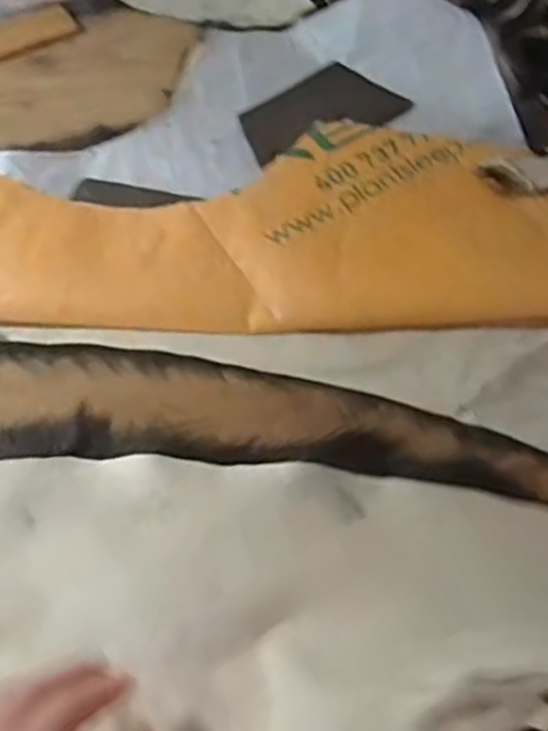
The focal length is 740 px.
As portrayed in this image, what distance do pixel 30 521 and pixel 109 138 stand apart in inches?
13.80

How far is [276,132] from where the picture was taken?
0.68m

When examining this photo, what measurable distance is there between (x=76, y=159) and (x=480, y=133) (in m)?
0.39

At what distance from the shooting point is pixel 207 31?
708mm

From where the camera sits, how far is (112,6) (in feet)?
2.45

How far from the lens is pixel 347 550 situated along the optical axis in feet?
1.67

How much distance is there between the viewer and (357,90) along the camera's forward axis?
0.71 m

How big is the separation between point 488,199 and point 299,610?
376mm

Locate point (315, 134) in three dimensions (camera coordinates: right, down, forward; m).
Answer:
(0.039, -0.220, 0.668)

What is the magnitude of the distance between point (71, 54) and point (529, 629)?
0.64 m

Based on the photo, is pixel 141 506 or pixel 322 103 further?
pixel 322 103

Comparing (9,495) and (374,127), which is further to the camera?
(374,127)

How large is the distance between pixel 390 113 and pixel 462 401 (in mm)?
302

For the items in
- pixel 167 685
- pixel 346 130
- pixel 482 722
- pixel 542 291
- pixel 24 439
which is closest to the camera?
pixel 482 722

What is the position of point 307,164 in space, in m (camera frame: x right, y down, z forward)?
(0.031, -0.186, 0.652)

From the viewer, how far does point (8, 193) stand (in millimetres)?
587

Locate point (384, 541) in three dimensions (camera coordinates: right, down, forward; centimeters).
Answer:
(7.2, 11.1, 51.1)

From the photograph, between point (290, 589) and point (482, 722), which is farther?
point (290, 589)

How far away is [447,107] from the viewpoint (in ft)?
2.30

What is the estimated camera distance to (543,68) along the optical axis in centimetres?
72.6

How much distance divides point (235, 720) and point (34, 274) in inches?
13.14

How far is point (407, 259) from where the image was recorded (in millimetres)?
610

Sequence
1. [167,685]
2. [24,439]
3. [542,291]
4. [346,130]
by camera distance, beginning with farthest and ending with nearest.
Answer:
[346,130] → [542,291] → [24,439] → [167,685]
